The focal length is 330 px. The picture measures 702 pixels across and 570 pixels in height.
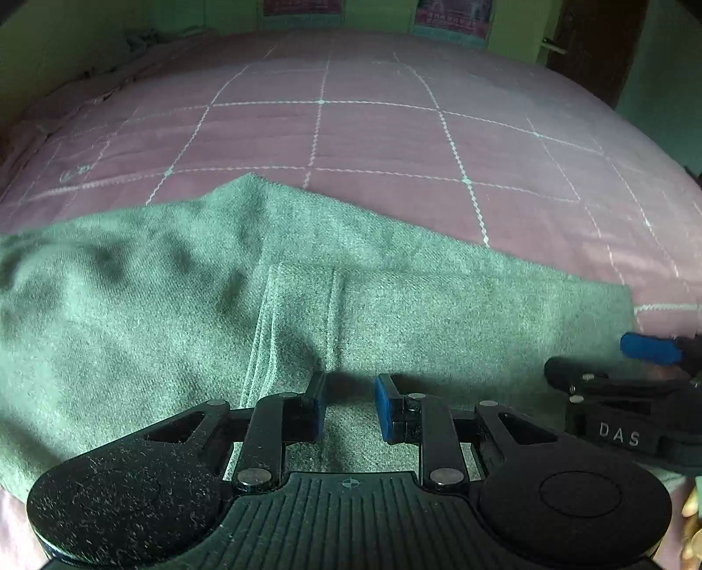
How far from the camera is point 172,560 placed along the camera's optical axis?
0.04 m

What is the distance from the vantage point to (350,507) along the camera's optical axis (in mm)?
54

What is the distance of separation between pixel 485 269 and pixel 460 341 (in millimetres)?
62

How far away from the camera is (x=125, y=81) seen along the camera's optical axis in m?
0.51

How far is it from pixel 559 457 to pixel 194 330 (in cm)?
17.4

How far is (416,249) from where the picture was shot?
0.701 feet

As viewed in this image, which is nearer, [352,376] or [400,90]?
[352,376]

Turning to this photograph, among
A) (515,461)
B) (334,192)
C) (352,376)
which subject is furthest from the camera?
(334,192)

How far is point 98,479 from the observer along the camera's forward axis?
0.05m

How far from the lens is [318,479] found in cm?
6.2

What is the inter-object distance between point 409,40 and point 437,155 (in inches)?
31.83

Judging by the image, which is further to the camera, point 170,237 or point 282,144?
point 282,144

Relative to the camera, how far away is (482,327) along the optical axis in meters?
0.18

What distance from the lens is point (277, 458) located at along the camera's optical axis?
0.228ft

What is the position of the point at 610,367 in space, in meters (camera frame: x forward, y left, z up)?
(0.173, -0.177, -0.040)

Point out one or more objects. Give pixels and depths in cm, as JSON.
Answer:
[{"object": "pants", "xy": [176, 307], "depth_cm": 17.2}, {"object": "bed", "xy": [373, 140], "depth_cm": 31.1}]

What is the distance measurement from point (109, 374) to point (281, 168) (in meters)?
0.22

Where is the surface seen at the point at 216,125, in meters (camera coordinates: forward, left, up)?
(0.324, 0.164, 0.220)
